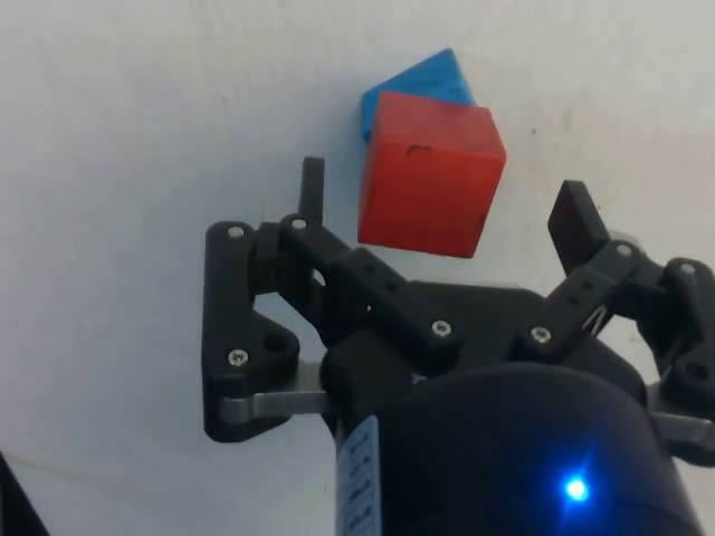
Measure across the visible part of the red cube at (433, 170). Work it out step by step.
Real size ≈ 6.3 cm
Endpoints: (420, 251), (445, 101)
Size in pixels = √((445 - 420)² + (251 - 101)²) = 152 px
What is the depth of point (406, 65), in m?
0.338
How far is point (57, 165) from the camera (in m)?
0.375
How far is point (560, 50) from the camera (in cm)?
33.3
